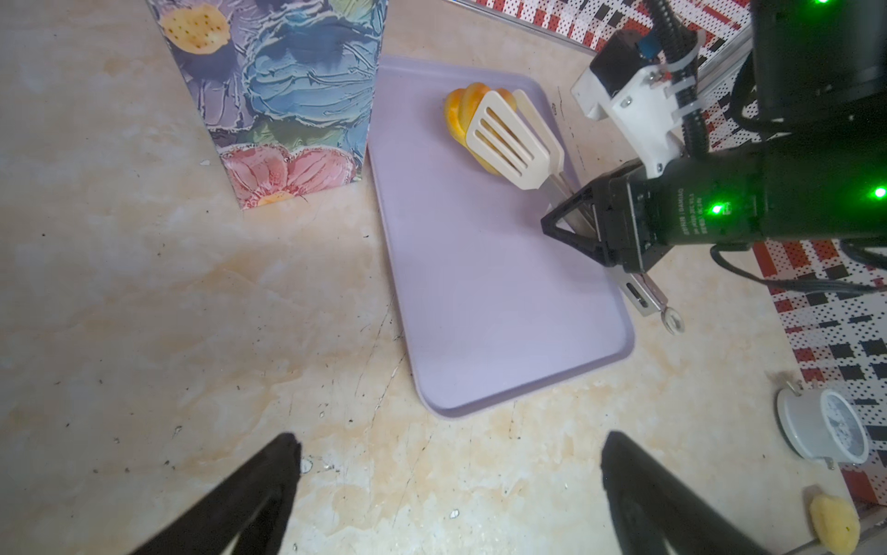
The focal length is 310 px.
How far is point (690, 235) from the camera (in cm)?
20.7
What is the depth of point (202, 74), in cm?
16.2
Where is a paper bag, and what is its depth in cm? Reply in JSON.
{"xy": [287, 95], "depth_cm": 19.8}
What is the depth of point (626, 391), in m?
0.349
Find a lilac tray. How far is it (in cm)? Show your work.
Location: (479, 313)
Opposite edges: (418, 60), (536, 390)
Apparent size = √((536 - 418)² + (390 - 60)²) = 350 px
True size ≈ 38.5 cm
Depth = focal length · true size / apparent size = 310 · 38.5 / 350 = 34.1 cm
